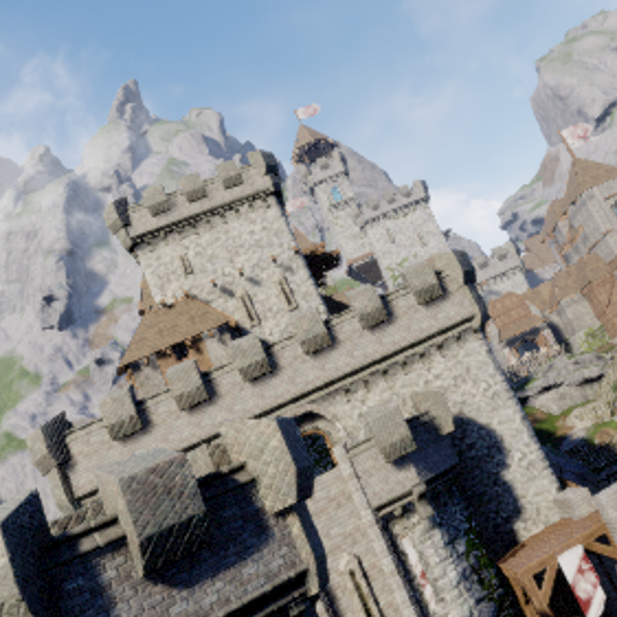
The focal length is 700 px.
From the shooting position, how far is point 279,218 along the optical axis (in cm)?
4970

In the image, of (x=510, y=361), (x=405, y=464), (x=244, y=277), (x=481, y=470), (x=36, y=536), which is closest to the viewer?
(x=36, y=536)

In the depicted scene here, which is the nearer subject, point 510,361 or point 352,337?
point 352,337

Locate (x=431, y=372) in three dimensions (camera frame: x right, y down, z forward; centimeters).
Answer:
(611, 307, 3429)

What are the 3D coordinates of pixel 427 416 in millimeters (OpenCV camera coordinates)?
(5304, 4662, 30925)

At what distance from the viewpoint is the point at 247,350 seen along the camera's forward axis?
3408 centimetres

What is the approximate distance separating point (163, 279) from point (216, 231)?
15.3 feet

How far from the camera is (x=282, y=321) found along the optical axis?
157 feet

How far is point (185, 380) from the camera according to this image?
33.9 meters

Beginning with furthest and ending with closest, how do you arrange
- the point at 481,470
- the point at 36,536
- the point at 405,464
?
1. the point at 481,470
2. the point at 405,464
3. the point at 36,536

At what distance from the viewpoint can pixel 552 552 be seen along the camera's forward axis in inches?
1052

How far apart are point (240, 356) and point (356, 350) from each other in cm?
540

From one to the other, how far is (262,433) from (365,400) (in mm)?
18603

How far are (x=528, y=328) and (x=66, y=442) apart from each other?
53166 mm

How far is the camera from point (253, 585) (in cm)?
1496

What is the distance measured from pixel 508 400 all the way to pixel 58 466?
20.3 metres

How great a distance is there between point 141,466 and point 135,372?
31.4 meters

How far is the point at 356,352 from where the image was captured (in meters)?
34.3

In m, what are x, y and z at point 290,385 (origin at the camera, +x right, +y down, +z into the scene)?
(-0.61, 3.49, 34.08)

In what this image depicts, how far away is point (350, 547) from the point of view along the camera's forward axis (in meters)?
28.7

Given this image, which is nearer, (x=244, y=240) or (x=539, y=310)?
(x=244, y=240)

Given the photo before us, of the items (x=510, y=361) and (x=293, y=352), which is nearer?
(x=293, y=352)

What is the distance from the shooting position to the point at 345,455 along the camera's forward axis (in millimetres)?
29016
